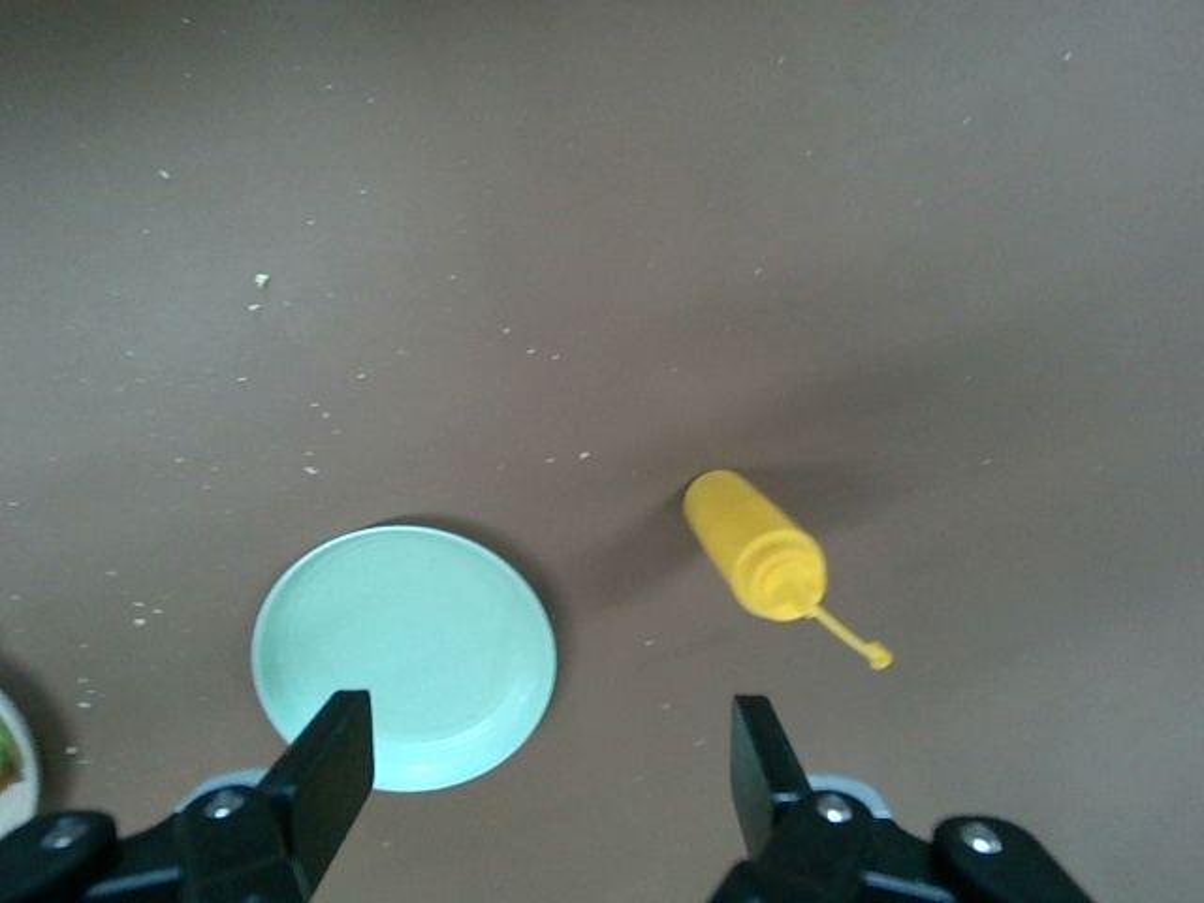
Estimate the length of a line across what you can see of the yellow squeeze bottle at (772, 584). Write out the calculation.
Physical span: about 4.9 cm
Edges: (742, 605), (821, 552)
Span in pixels = sqrt((821 - 742)^2 + (605 - 552)^2) = 95 px
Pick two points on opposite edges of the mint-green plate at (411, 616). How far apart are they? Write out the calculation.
Physical span: about 19.8 cm
Edges: (276, 585), (536, 724)
Span in pixels = sqrt((536 - 276)^2 + (724 - 585)^2) = 295 px
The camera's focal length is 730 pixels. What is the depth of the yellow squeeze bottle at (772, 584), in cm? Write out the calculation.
Distance from the camera = focal length * physical span / span in pixels = 730 * 4.9 / 95 = 37.7 cm
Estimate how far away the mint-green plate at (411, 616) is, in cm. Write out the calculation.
Distance from the camera = focal length * physical span / span in pixels = 730 * 19.8 / 295 = 49.0 cm
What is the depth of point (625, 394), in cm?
47.9
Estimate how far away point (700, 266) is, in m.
0.463
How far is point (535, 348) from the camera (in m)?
0.467
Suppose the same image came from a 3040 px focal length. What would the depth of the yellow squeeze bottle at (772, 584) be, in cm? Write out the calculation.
Distance from the camera = focal length * physical span / span in pixels = 3040 * 4.9 / 95 = 156.8 cm
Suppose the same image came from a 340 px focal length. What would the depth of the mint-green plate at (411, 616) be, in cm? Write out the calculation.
Distance from the camera = focal length * physical span / span in pixels = 340 * 19.8 / 295 = 22.8 cm
